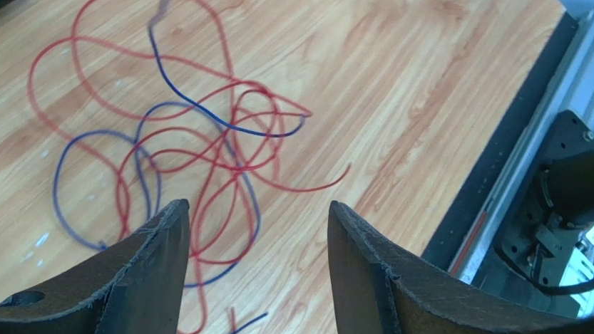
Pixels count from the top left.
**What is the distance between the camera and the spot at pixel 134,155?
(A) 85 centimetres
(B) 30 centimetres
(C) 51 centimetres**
B

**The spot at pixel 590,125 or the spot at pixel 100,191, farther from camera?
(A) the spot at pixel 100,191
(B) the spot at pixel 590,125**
B

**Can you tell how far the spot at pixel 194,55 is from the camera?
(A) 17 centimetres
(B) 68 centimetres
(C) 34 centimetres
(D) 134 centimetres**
C

